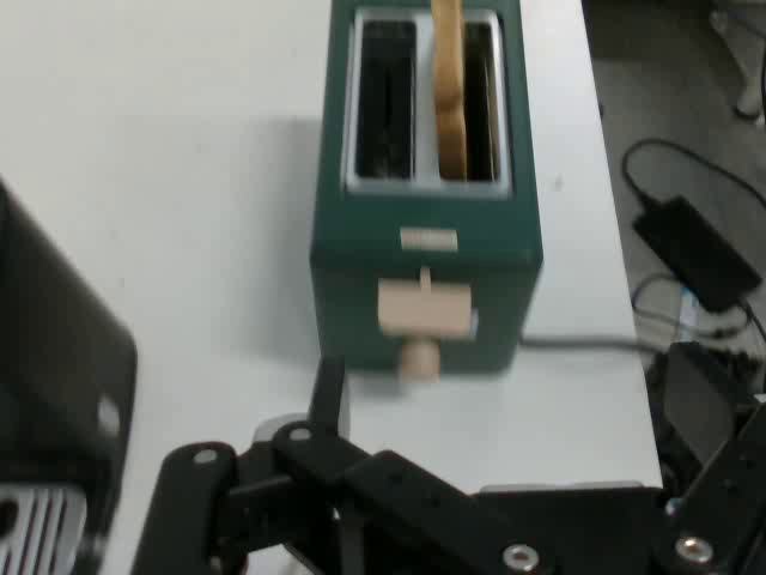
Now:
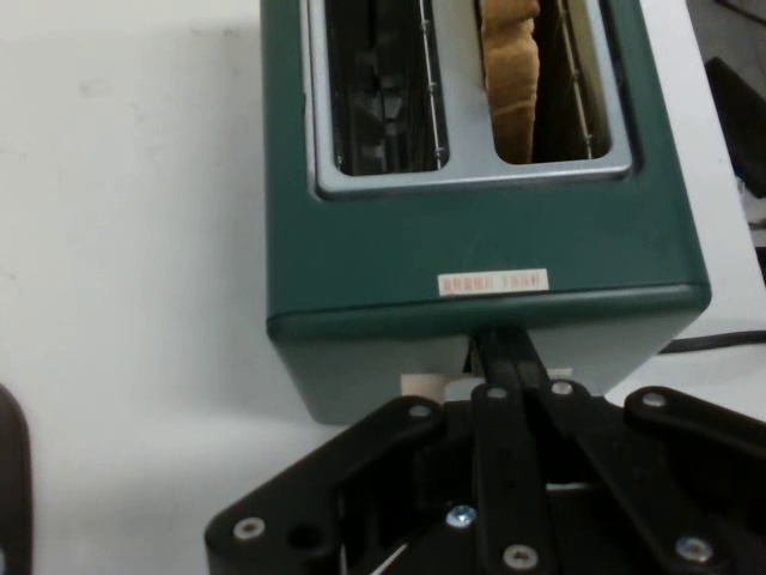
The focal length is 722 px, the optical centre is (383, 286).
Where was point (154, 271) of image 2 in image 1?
[228, 267]
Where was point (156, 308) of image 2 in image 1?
[227, 290]
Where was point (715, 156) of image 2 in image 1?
[607, 233]
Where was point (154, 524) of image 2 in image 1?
[211, 420]
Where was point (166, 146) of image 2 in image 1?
[245, 192]
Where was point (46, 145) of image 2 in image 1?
[166, 183]
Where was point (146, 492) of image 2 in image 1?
[208, 401]
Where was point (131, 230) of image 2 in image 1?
[215, 241]
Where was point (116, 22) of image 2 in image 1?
[220, 111]
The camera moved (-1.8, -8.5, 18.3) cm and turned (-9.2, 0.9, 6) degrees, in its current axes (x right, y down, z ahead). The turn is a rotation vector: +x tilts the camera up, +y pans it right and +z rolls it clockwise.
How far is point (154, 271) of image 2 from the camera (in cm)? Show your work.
Match in image 1: (228, 267)
Lens distortion: small
Corrected for the turn = (228, 267) rotated by (9.2, -0.9, -6) degrees = (206, 167)
Parallax in y = 167 − 271 = -104 px
Pixels from centre = 167 − 286 = -119 px
Depth = (focal length × move down − pixels from centre × move ahead) ÷ parallax = (722 × (-8.5) − (-119) × 18.3) ÷ (-104) = (-6137 − (-2177.7)) ÷ (-104) = -3959.3 ÷ (-104) = 38.1 cm
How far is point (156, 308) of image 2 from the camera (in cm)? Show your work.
Match in image 1: (227, 290)
Lens distortion: small
Corrected for the turn = (227, 290) rotated by (9.2, -0.9, -6) degrees = (209, 190)
Parallax in y = 190 − 308 = -118 px
Pixels from centre = 190 − 286 = -96 px
Depth = (focal length × move down − pixels from centre × move ahead) ÷ parallax = (722 × (-8.5) − (-96) × 18.3) ÷ (-118) = (-6137 − (-1756.8)) ÷ (-118) = -4380.2 ÷ (-118) = 37.1 cm
